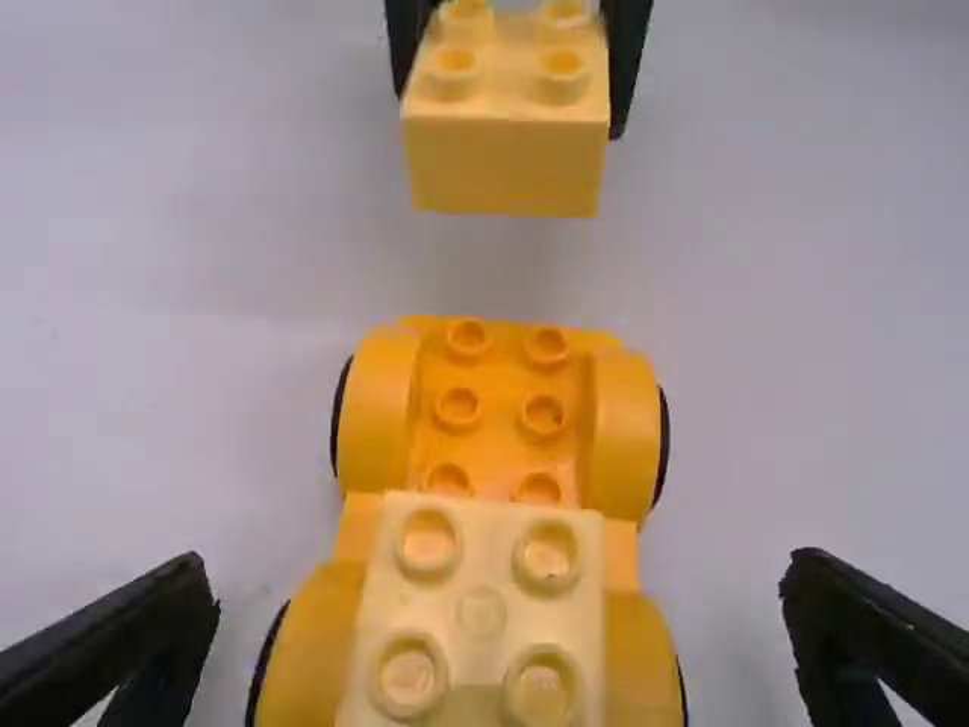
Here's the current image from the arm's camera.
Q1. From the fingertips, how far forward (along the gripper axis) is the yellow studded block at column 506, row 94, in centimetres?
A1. approximately 3.0 centimetres

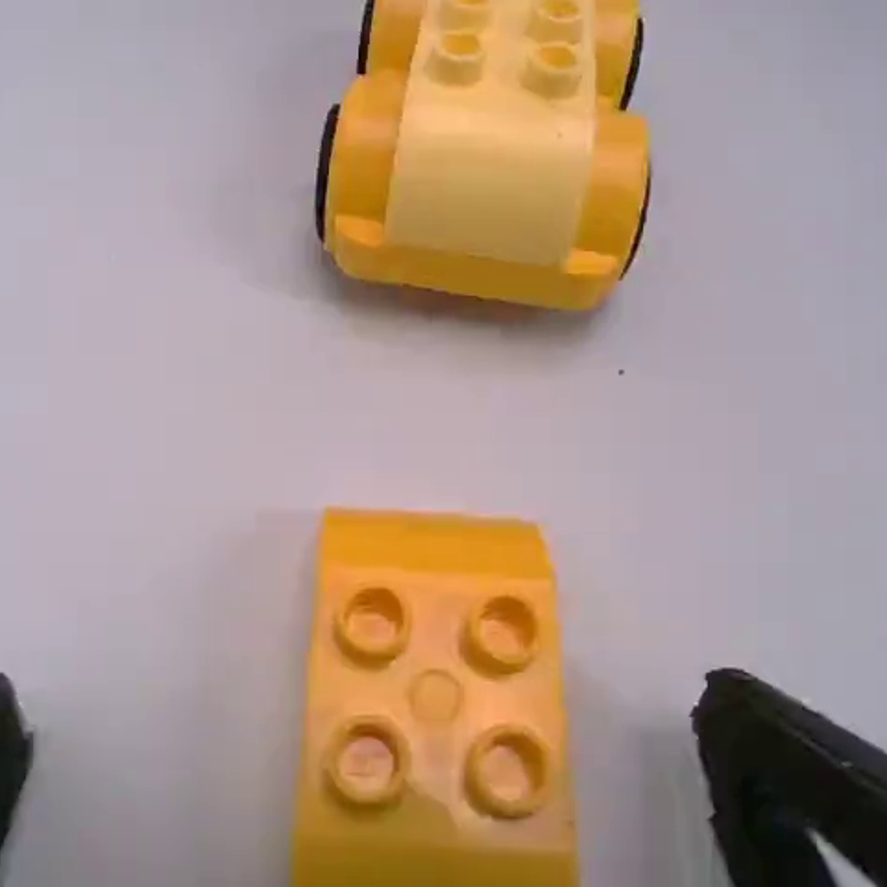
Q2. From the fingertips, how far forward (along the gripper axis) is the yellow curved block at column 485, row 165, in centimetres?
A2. approximately 5.4 centimetres

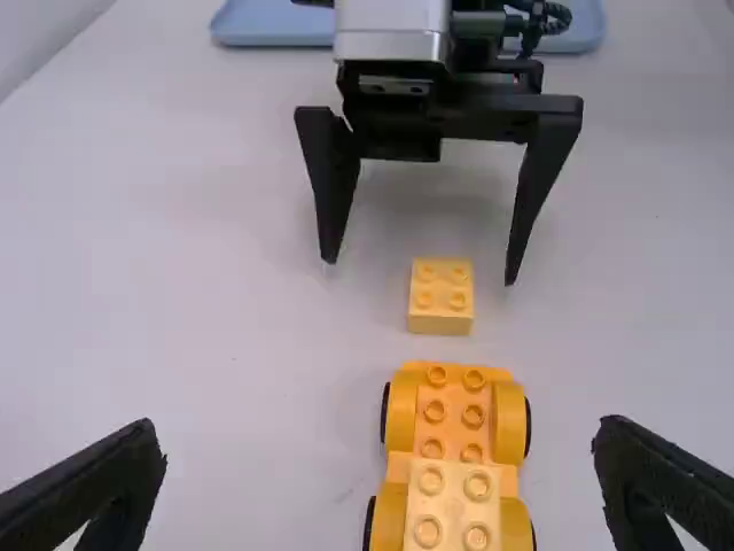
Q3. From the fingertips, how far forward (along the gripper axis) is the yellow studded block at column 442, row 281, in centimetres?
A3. approximately 13.7 centimetres

